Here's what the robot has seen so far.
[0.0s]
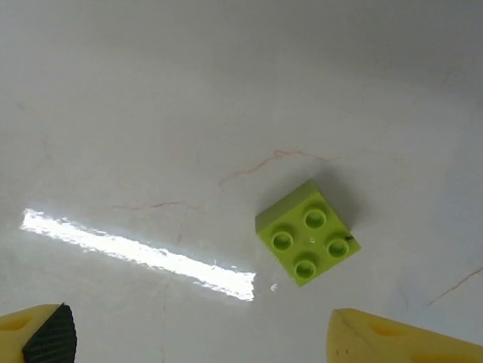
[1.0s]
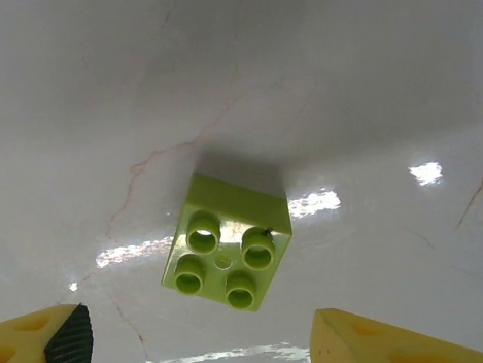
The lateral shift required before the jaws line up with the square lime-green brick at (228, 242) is 0.8 centimeters to the right.
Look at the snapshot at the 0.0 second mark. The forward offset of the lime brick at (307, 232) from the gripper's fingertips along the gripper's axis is 7.3 centimeters.
